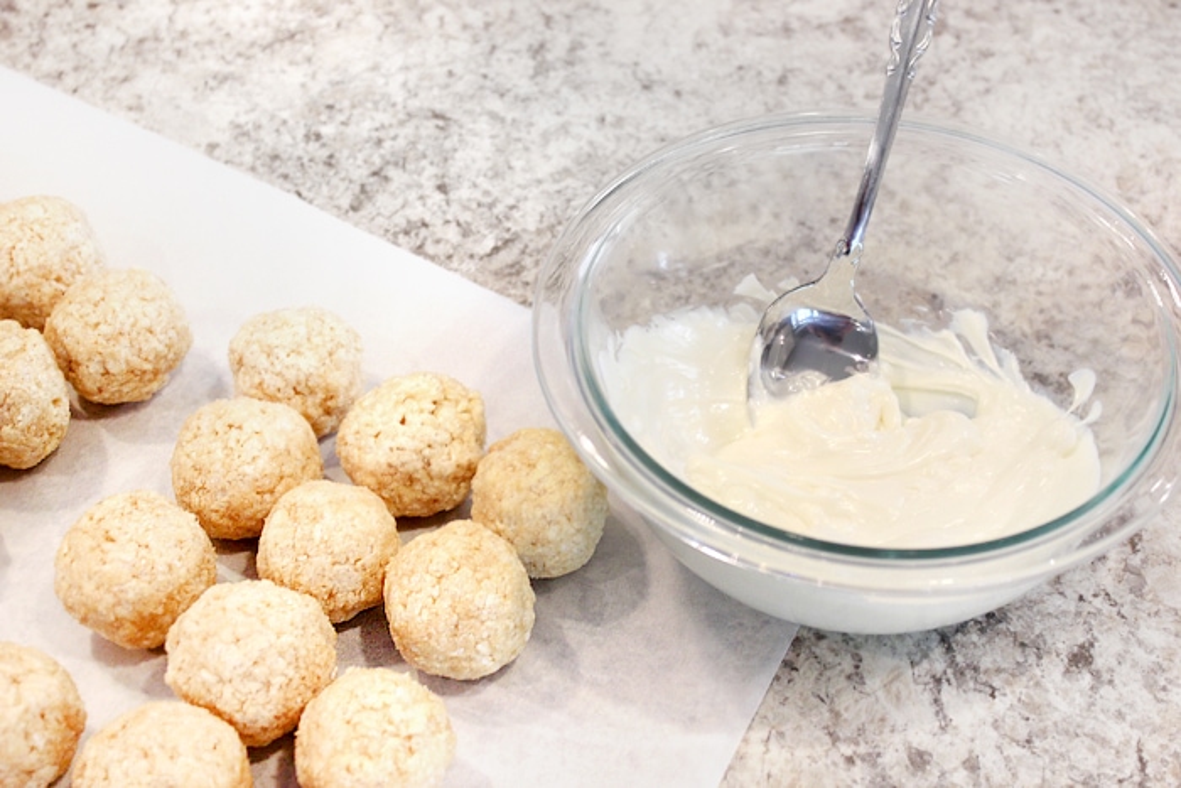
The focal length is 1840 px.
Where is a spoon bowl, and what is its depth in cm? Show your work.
Position in the image: (814, 334)
Opposite edges: (753, 400), (856, 253)
Span in pixels = sqrt((856 - 753)**2 + (400 - 253)**2) = 179 px
Actual span ~ 4.9 cm
Depth = focal length * actual span / span in pixels = 1840 * 4.9 / 179 = 50.4 cm
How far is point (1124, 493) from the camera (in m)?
0.437
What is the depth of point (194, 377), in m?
0.536
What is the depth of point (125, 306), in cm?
50.6
